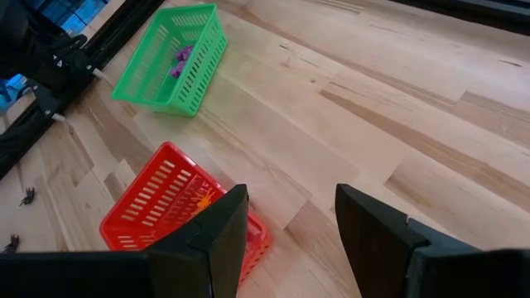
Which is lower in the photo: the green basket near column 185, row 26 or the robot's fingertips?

the robot's fingertips

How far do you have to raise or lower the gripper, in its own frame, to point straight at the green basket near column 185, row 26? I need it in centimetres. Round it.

up: 9

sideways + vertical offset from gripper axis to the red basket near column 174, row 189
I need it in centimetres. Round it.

left: 12 / down: 10

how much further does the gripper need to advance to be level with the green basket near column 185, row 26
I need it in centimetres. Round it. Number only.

32

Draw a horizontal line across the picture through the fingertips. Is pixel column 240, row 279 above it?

no

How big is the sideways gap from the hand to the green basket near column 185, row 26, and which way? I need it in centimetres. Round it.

left: 13

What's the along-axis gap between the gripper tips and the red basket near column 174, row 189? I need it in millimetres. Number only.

173

